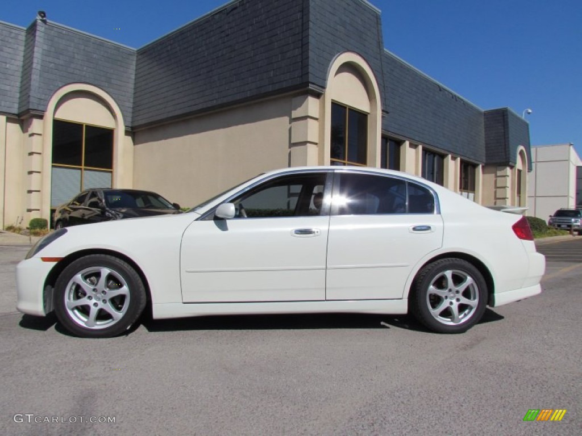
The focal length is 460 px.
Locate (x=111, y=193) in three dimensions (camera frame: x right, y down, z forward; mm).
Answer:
(-4054, -557, 10328)

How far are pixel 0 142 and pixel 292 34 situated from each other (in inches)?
409

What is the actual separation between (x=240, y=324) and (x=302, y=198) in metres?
1.46

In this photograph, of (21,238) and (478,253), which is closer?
(478,253)

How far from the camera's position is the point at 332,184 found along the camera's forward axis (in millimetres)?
4586

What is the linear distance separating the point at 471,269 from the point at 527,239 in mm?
792

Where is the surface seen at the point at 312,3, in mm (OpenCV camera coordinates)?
(534, -5248, 11180)

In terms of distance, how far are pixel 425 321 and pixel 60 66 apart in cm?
1531

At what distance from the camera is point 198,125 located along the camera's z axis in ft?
47.8

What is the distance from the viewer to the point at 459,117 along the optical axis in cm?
2173

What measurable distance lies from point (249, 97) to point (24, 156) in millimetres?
8421

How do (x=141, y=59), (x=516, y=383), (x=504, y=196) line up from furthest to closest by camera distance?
(x=504, y=196)
(x=141, y=59)
(x=516, y=383)

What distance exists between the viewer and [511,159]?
2373cm

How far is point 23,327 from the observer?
4598mm

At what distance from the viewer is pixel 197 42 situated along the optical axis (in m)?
14.5

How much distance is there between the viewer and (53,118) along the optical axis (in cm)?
1533

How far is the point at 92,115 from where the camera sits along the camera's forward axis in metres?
16.3

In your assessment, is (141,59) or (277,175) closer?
(277,175)

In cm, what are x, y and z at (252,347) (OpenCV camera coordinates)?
(-34, 114, 404)

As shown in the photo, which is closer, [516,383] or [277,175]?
[516,383]

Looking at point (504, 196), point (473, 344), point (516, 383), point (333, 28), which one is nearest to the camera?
point (516, 383)

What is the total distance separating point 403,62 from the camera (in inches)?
682

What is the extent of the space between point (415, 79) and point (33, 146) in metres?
14.1
